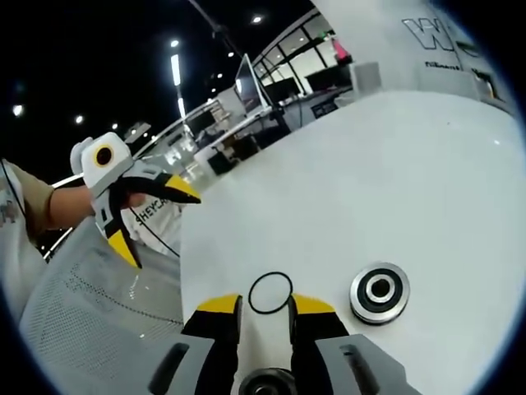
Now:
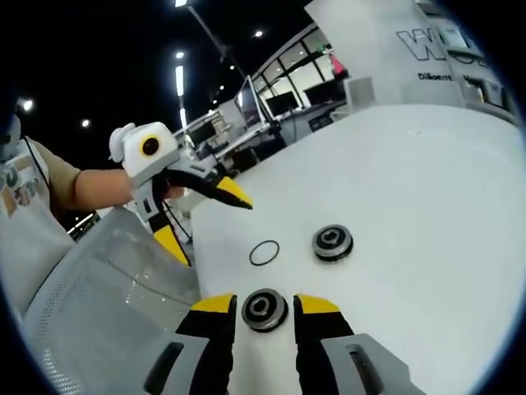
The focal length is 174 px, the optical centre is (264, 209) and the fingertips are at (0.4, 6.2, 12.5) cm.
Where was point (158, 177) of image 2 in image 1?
[115, 186]
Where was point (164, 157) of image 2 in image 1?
[118, 165]
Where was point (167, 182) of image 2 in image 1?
[126, 190]
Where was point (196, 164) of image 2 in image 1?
[149, 168]
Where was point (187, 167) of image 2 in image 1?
[140, 172]
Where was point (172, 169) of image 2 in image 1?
[126, 177]
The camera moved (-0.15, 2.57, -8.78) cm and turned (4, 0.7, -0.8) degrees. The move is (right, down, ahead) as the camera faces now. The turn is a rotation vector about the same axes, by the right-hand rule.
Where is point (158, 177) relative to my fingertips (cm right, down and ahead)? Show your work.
In image 1: (115, 186)
Lens distortion: too large to triangulate
Depth ≈ 20.2 cm
Right of the camera ≈ -14.5 cm
Down from the camera ≈ -4.4 cm
Offset = (right, down, depth) - fingertips = (-14.5, -4.4, 20.2) - (0.4, 6.2, 12.5) = (-14.9, -10.6, 7.7) cm
Would closing now pinch that exact spot? no
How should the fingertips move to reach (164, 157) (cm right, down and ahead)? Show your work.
In image 1: (118, 165)
Lens distortion: too large to triangulate
Depth ≈ 19.0 cm
Right of the camera ≈ -12.9 cm
Down from the camera ≈ -6.7 cm
Offset = (right, down, depth) - fingertips = (-12.9, -6.7, 19.0) - (0.4, 6.2, 12.5) = (-13.3, -12.9, 6.5) cm
Would closing now pinch that exact spot? no
